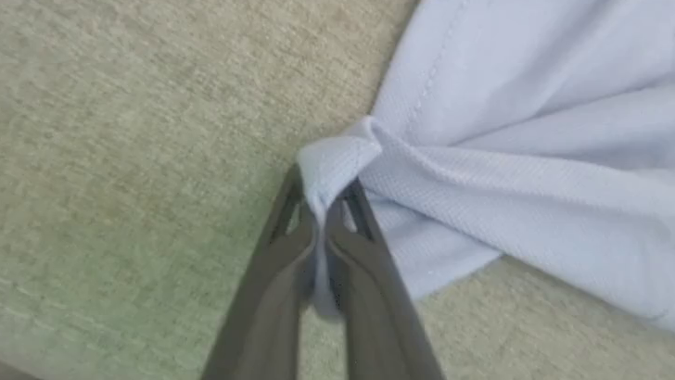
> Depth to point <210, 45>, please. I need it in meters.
Roughly 0.102m.
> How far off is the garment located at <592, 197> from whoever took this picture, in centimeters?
Roughly 12.7cm.
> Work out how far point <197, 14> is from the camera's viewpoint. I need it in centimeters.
Roughly 10.0cm.
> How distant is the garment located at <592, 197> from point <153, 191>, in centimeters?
Close to 11.5cm.
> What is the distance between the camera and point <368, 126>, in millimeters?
Its depth is about 103mm.
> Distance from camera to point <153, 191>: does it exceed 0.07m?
Yep
